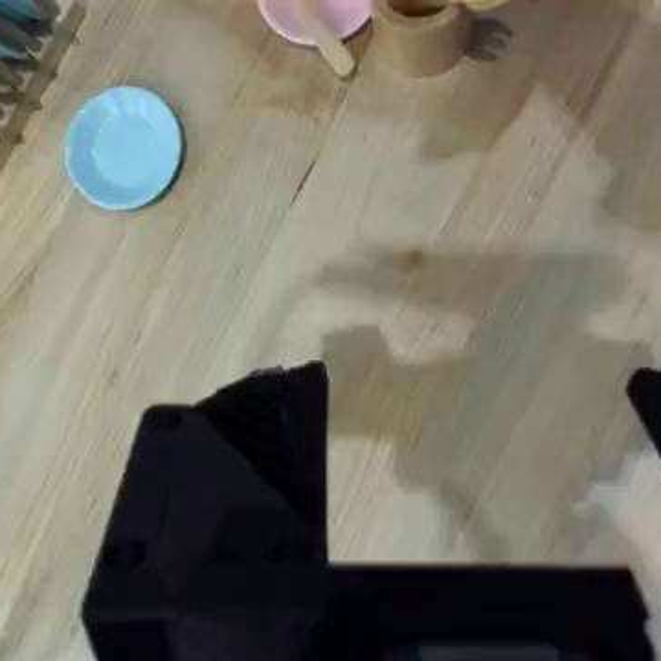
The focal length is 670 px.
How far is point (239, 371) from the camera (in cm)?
41.9
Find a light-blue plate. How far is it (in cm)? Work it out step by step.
Pixel: (123, 138)
Opposite edges: (123, 87), (123, 208)
Size in pixels = 208 - 87 = 121 px
Actual size ≈ 7.7 cm
Distance from the camera = focal length × actual size / size in pixels = 670 × 7.7 / 121 = 42.6 cm
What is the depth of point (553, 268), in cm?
39.0
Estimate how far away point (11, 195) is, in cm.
44.8
